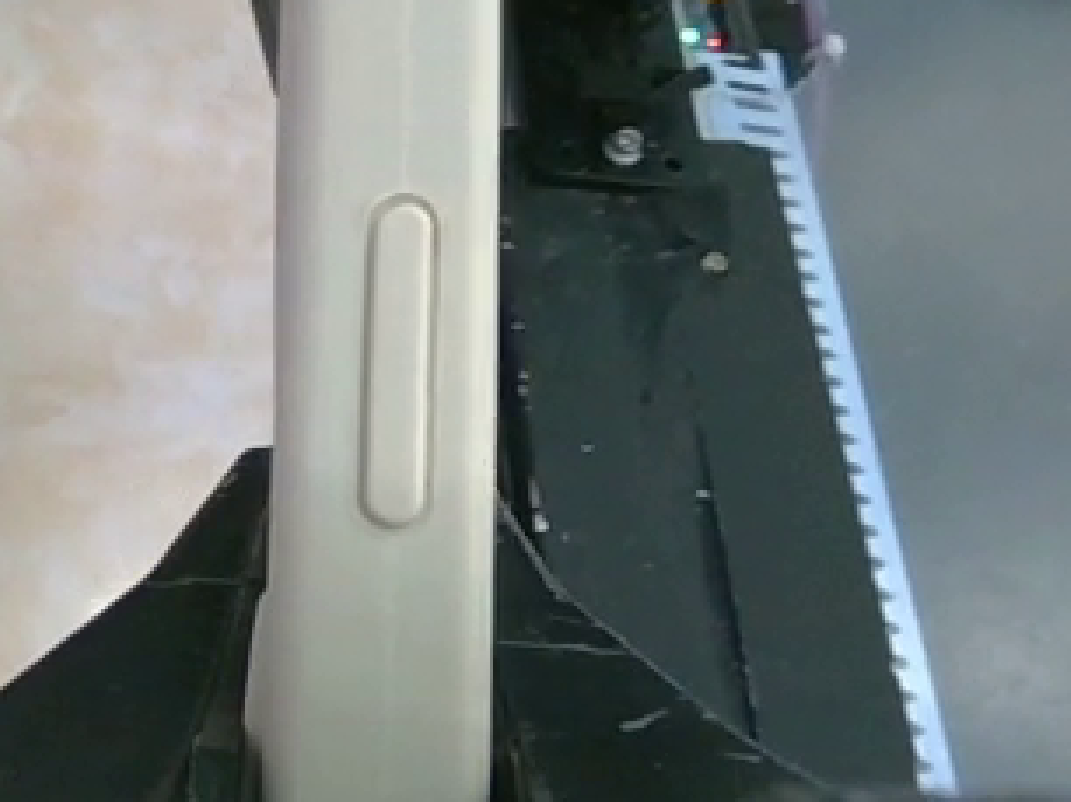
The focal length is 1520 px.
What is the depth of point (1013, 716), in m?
0.477
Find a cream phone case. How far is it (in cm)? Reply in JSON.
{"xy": [376, 621], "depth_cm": 8.3}
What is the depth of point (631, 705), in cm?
8.8
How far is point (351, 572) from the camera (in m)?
0.083
